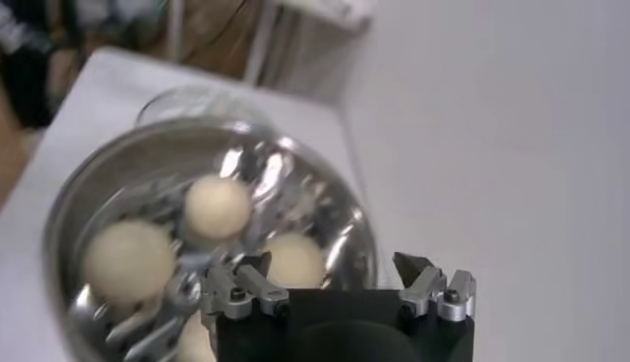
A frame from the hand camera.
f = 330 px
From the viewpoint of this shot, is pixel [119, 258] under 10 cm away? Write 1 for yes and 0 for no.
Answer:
0
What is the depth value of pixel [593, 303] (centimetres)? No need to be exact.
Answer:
33 cm
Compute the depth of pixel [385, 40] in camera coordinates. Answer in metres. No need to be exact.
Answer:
0.75 m
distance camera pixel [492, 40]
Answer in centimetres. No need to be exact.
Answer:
48 cm
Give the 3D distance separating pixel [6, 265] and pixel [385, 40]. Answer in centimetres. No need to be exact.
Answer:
77 cm
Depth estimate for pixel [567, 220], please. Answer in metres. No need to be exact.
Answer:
0.36 m
